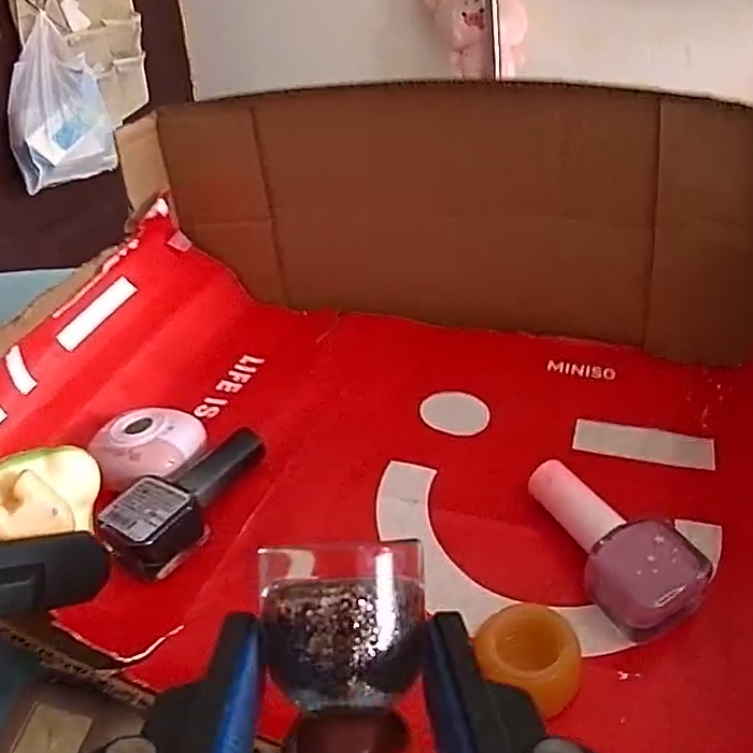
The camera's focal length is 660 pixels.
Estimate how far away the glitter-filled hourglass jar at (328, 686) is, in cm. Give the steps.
Real size ~ 2.3 cm
Endpoints: (281, 689), (413, 683)
Apparent size = sqrt((413 - 281)**2 + (689 - 683)**2) = 132 px
Distance = focal length * real size / apparent size = 660 * 2.3 / 132 = 11.5 cm
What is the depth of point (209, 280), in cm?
38.6
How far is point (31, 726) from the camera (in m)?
0.18
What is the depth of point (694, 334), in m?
0.30
